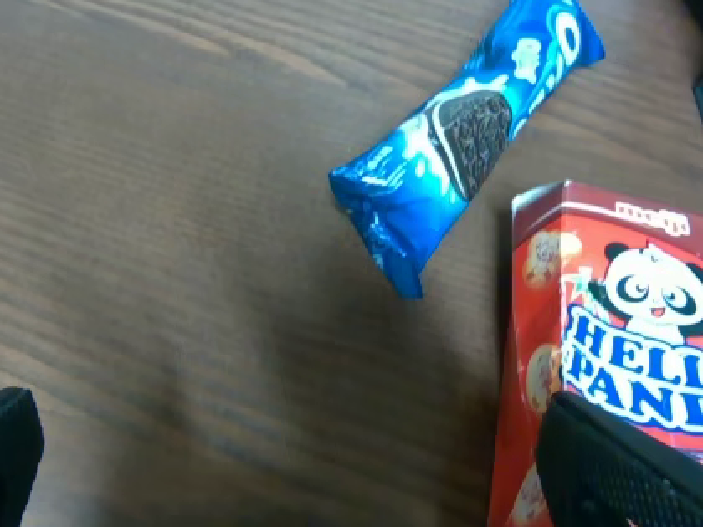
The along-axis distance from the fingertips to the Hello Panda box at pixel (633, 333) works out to 57 mm.
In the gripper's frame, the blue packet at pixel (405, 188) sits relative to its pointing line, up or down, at 3 mm up.
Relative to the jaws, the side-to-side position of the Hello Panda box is 102 mm to the right.
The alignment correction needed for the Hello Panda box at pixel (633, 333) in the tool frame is 102 mm to the right and 25 mm down.
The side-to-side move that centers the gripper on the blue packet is 41 mm to the right.
